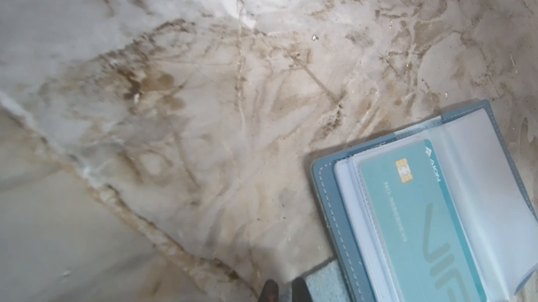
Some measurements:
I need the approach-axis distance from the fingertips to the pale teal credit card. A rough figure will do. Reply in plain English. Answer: Along the gripper's pointing direction, the pale teal credit card lies ahead of the fingertips by 1 inch.
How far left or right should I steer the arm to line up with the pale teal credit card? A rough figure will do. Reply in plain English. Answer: Relative to the jaws, the side-to-side position of the pale teal credit card is 3 inches right.
